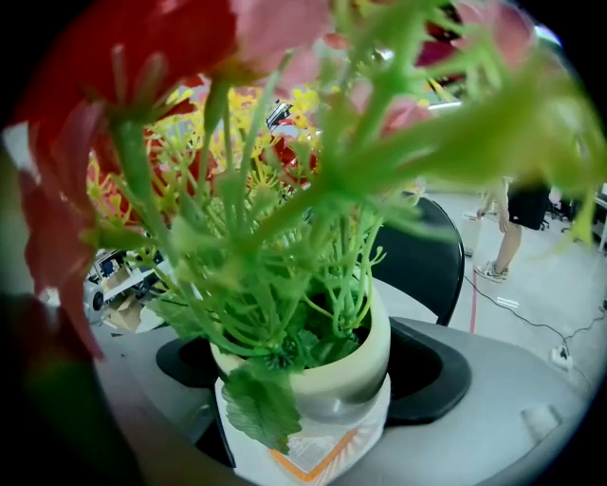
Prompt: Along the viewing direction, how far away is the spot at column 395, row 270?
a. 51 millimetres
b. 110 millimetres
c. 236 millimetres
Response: c.

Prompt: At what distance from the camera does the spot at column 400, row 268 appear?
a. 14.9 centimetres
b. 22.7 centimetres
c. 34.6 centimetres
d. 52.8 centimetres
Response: b.

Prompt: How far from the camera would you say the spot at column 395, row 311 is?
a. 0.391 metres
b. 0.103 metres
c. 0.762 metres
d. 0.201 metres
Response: d.

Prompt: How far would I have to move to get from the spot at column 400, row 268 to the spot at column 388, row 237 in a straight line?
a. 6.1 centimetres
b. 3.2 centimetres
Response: a.

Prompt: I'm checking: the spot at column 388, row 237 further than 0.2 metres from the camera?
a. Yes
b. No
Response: a.

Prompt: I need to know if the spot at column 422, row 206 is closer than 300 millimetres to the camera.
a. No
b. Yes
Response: b.

